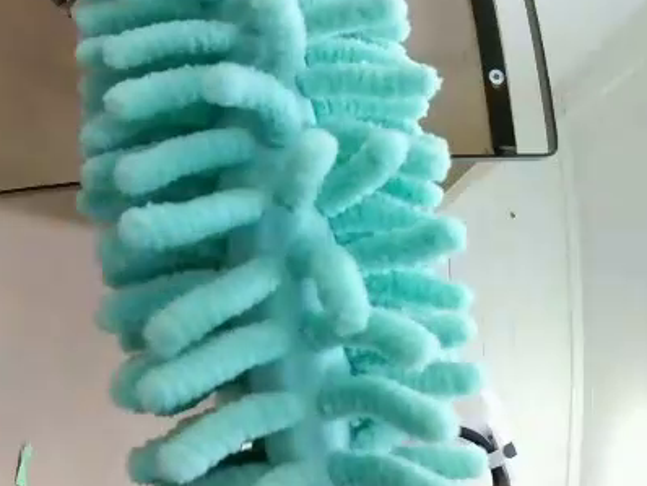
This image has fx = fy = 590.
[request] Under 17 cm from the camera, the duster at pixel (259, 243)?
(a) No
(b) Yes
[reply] (b)
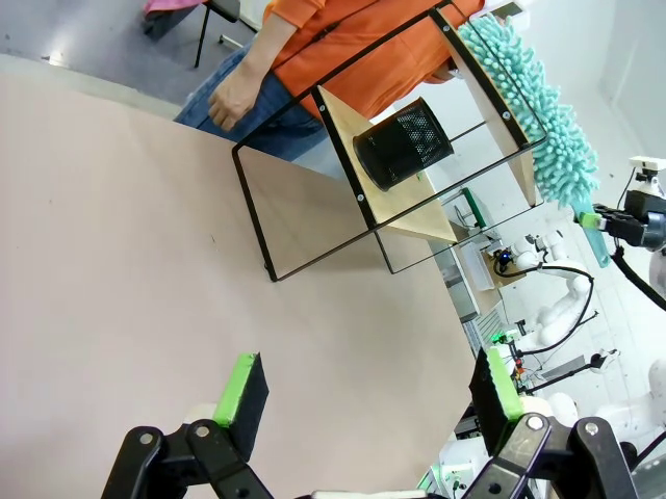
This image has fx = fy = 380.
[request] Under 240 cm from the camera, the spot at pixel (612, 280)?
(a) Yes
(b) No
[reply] (b)
